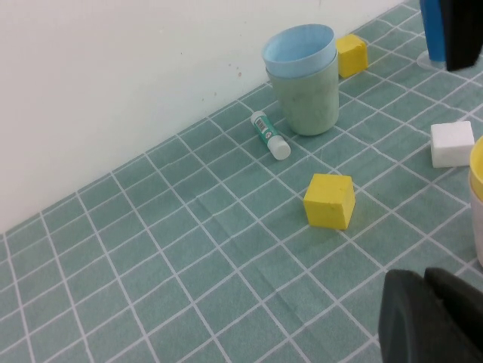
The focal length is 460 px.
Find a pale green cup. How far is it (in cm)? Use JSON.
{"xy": [306, 102], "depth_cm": 48.5}
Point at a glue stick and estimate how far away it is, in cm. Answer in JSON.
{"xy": [270, 135], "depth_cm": 51.6}
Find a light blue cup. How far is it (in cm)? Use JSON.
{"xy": [299, 50], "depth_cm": 49.9}
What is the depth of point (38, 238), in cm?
52.7
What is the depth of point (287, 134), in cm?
54.1
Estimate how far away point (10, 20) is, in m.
0.450
